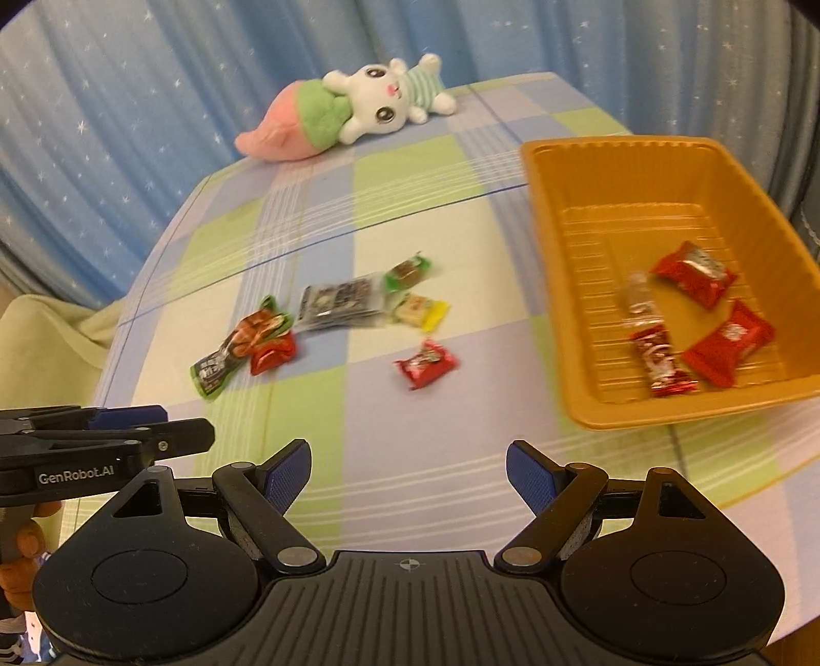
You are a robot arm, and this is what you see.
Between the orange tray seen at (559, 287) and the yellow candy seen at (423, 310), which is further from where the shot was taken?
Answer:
the yellow candy
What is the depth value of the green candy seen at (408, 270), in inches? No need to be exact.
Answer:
approximately 13 in
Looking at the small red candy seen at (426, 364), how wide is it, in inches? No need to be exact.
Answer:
approximately 1 in
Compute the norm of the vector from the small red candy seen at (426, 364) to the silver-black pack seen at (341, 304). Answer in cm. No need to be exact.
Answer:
approximately 10 cm
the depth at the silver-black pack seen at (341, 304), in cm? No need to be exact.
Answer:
approximately 31 cm
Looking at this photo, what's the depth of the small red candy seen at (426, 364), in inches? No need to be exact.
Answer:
approximately 10 in
